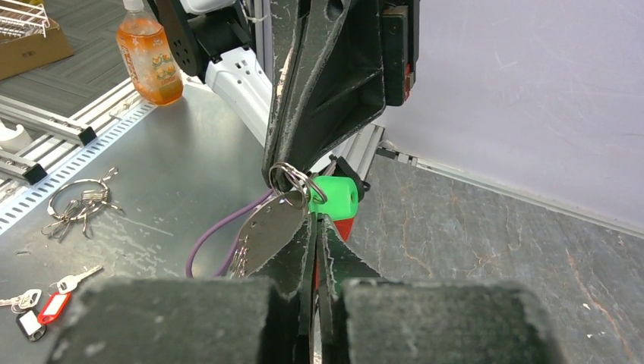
| Euclidean distance to the red tag @ (57, 302) from fingertips (mm) | 444 |
